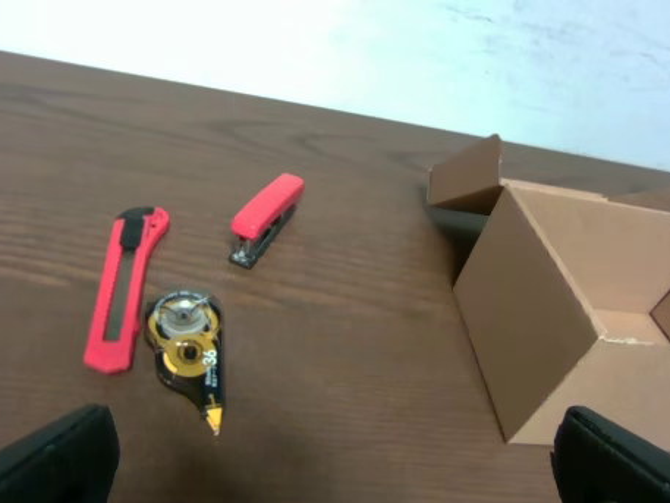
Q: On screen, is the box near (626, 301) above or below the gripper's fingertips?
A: above
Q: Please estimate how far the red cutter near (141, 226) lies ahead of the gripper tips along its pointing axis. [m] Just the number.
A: 0.25
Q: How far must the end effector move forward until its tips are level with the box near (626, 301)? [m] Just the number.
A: 0.27
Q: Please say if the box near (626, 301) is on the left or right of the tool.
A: right
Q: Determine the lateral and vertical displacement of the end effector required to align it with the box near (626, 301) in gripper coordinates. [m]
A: right by 0.24, down by 0.13
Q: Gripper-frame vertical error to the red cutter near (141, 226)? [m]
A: down by 0.05
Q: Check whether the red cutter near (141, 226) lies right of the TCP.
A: no
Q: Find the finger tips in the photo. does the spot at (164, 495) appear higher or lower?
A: lower
